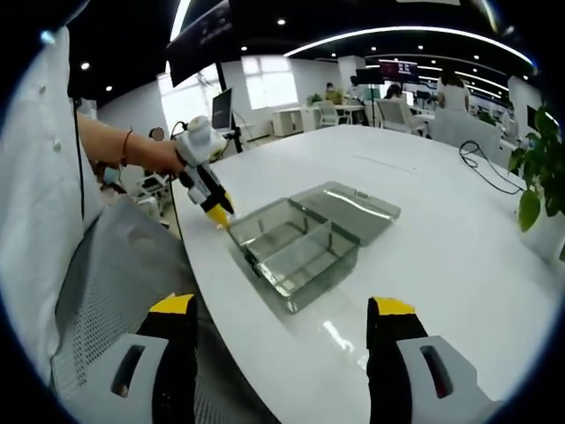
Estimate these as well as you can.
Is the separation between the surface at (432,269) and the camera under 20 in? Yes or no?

yes

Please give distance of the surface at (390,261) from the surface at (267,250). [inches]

7.3 in

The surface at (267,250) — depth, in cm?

28.8 cm

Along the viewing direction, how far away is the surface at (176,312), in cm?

10.9 cm

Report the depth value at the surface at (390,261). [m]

0.225 m

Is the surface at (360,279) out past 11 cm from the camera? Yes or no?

yes

